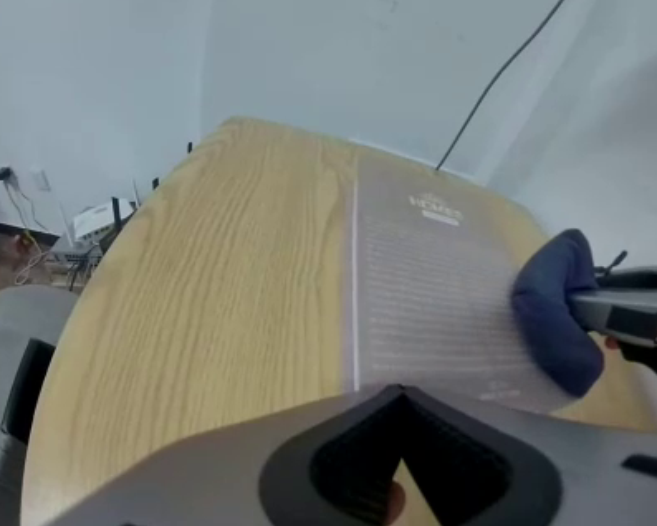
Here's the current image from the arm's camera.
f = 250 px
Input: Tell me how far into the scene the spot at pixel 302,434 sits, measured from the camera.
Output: About 2.8 inches.
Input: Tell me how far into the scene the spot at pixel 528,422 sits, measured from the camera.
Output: About 2.2 inches.
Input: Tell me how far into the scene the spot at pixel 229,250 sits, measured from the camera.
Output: About 7.8 inches.
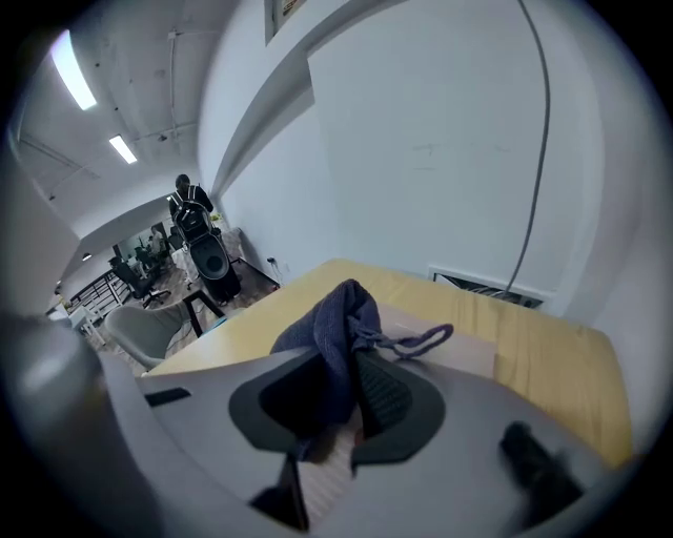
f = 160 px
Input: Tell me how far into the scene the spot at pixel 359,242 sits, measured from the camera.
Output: About 21.4 inches.
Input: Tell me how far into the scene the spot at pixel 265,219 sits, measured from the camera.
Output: About 51.4 inches.
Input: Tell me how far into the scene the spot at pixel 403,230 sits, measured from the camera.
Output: About 16.2 inches.
